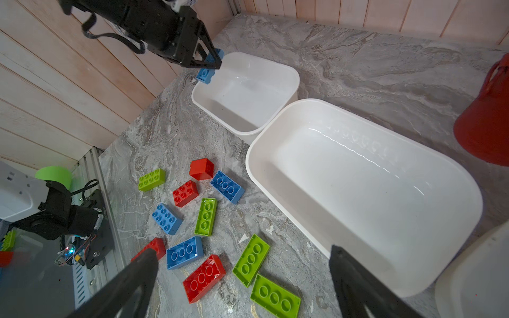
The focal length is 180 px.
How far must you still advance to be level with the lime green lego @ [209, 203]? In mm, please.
211 mm
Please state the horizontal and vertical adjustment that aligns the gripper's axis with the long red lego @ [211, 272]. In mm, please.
56 mm to the left; 195 mm down
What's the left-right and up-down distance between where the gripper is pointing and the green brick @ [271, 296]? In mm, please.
35 mm to the right; 183 mm down
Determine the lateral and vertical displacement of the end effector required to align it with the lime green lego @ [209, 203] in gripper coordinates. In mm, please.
72 mm to the left; 144 mm down
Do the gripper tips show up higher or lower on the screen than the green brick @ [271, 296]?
higher
